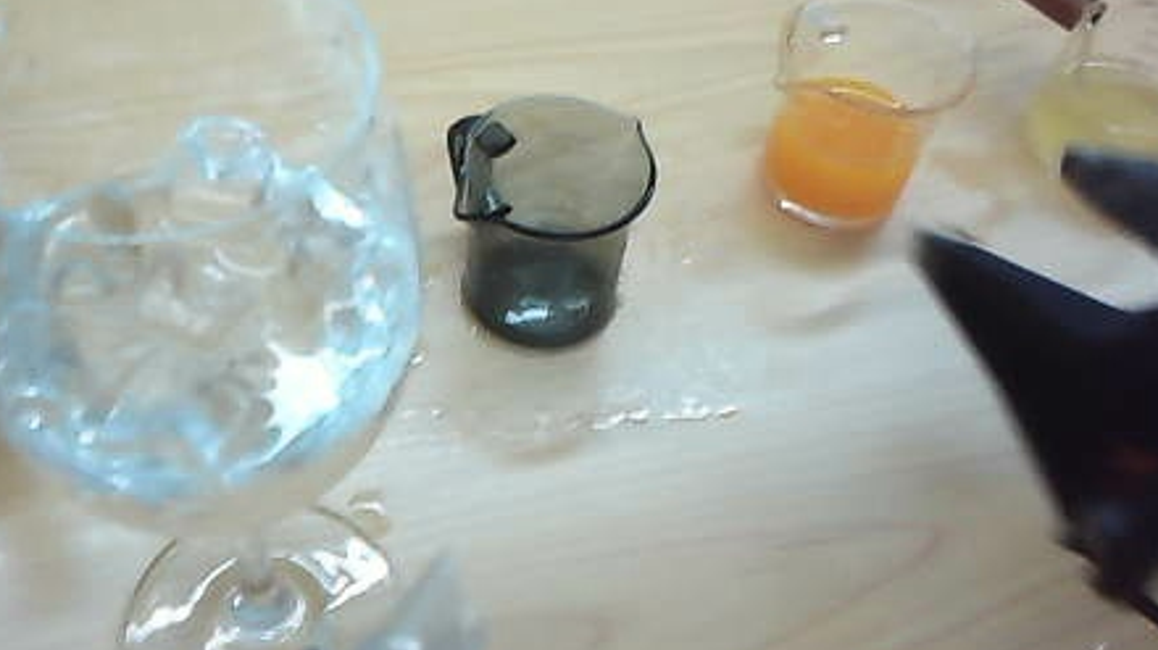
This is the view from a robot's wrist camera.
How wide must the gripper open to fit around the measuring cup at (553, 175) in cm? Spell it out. five centimetres
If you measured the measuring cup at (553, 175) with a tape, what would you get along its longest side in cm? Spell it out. eight centimetres
